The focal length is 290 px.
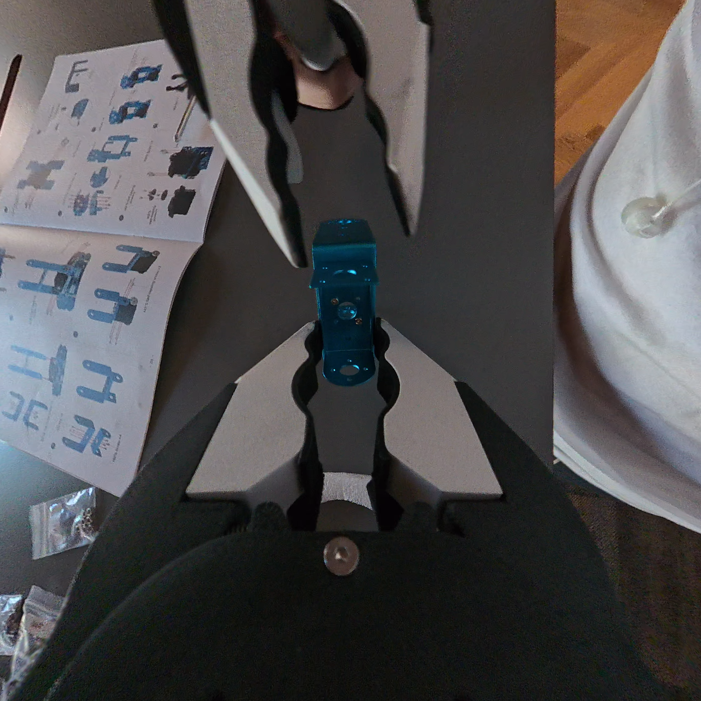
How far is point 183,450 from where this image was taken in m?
0.073

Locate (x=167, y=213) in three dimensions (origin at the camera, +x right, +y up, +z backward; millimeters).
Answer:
(-158, 118, -254)

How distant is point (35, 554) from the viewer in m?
0.233

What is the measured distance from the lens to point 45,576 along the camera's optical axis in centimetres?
22.9

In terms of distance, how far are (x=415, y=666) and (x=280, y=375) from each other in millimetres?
75

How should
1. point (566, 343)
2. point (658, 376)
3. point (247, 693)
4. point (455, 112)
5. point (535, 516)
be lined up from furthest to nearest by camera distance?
point (455, 112)
point (566, 343)
point (658, 376)
point (535, 516)
point (247, 693)

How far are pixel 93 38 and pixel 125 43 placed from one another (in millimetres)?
58

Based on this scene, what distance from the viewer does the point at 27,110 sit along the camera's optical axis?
0.344 m

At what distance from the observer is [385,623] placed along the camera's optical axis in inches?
1.68

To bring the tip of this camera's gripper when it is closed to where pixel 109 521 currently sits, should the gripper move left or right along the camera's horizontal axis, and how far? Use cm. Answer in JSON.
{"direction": "left", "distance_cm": 4.8}

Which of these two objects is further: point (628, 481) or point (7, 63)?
point (7, 63)

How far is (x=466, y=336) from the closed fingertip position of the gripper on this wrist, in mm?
73

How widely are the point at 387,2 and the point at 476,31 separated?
6.77 inches

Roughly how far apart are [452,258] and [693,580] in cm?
145.5

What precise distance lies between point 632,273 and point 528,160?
9.4 cm

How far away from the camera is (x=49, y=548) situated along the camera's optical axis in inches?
9.07

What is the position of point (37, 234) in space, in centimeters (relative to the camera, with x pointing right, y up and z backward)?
(-30.6, 11.4, -28.8)

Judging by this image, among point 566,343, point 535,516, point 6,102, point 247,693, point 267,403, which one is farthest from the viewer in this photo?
point 6,102

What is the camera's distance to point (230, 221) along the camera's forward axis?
236mm

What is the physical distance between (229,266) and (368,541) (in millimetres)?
226

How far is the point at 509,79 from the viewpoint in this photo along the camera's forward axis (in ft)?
0.636

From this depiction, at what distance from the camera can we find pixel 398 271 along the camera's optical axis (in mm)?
193

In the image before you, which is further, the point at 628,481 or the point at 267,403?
the point at 628,481

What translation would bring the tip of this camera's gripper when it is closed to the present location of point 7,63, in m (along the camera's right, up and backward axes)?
(-0.438, 0.353, -0.223)

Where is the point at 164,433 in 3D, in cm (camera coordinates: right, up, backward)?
(-13.9, -6.2, -22.1)

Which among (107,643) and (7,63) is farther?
(7,63)

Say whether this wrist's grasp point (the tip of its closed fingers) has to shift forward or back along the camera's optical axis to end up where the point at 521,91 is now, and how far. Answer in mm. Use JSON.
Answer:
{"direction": "forward", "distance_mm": 38}
